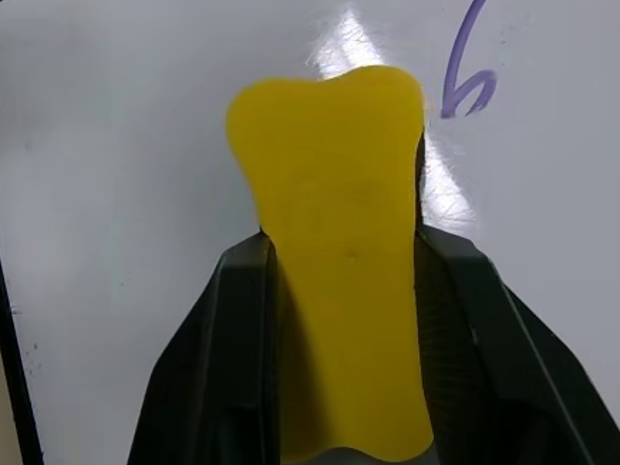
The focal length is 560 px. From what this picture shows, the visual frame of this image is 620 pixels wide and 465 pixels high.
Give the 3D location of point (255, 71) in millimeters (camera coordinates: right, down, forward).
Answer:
(-12, -37, 126)

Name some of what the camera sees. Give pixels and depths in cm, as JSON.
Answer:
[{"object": "drawings", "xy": [455, 57], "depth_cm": 11.9}]

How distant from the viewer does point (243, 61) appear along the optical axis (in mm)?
126

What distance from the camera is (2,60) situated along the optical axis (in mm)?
137

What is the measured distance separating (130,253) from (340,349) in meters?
0.055

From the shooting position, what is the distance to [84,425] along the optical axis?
0.381 ft

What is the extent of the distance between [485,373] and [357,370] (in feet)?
0.096

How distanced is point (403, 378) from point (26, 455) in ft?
0.274

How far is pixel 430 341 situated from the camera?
85mm

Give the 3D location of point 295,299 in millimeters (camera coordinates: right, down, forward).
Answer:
(-2, 11, 93)

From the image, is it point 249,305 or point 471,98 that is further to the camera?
point 471,98

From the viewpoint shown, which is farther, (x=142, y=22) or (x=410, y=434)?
(x=142, y=22)

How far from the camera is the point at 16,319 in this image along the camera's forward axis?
12.3cm

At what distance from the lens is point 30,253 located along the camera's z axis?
0.126 meters

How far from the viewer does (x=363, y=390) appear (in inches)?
3.60

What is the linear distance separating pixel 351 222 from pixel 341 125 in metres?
0.017

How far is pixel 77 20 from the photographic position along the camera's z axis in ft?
0.445
